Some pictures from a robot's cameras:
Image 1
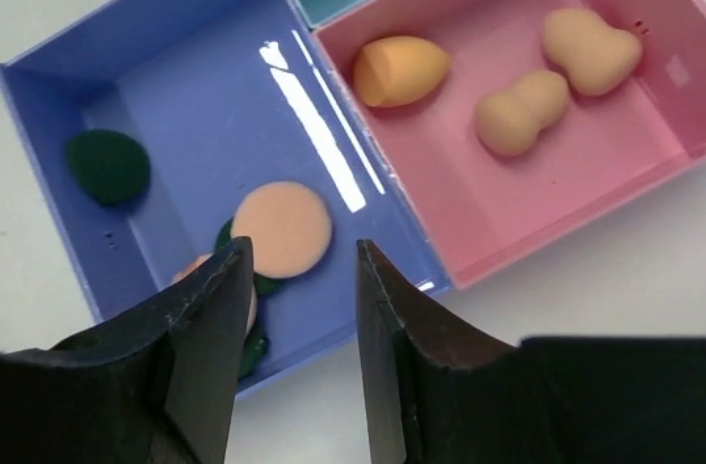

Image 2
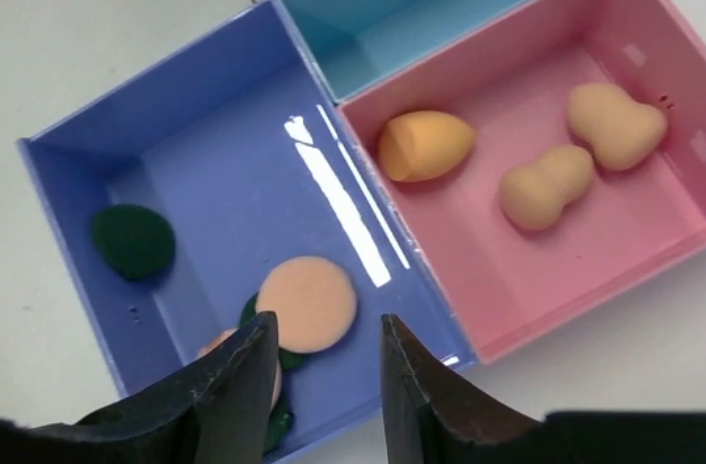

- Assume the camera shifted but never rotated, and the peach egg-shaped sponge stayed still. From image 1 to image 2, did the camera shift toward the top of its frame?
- Yes.
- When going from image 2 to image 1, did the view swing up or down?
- Down.
